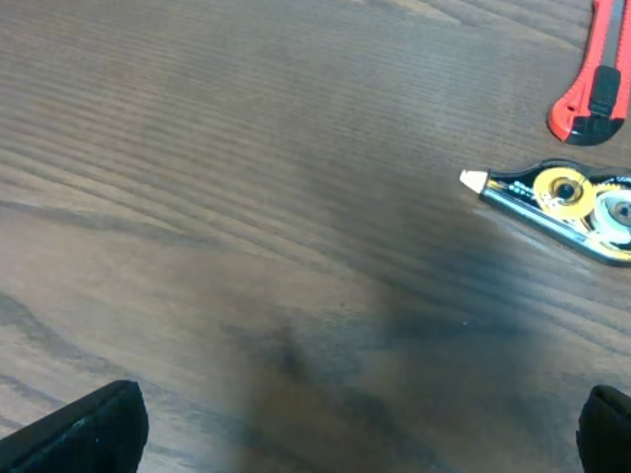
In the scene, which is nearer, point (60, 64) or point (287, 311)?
point (287, 311)

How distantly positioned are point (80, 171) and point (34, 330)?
94 mm

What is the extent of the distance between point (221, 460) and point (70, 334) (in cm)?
9.6

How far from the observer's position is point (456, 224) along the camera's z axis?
245mm

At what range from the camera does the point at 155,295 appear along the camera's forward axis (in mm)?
238

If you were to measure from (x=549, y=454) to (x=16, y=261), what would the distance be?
0.27m

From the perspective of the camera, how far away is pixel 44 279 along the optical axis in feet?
0.81

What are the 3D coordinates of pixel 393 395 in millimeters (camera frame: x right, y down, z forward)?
(35, 70, 204)

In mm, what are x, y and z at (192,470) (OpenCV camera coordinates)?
(-50, 96, 197)

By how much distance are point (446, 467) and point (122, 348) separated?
0.15 m

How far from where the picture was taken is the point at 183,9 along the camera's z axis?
35.5 centimetres

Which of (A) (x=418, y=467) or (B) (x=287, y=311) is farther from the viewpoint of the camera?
(B) (x=287, y=311)

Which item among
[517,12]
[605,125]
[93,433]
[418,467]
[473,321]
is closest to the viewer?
[93,433]

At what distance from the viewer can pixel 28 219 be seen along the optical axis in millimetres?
268

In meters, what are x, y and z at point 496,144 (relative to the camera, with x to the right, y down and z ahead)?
(0.107, -0.054, 0.270)

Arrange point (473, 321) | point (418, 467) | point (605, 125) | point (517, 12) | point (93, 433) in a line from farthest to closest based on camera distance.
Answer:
point (517, 12) → point (605, 125) → point (473, 321) → point (418, 467) → point (93, 433)

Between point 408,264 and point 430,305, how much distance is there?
0.079ft

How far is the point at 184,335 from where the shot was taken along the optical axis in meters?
0.23

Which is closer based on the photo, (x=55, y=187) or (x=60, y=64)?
(x=55, y=187)

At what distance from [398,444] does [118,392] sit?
13.8 cm

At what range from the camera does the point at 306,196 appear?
0.857 ft

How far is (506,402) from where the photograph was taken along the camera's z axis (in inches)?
7.77

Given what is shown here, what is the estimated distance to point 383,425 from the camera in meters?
0.20
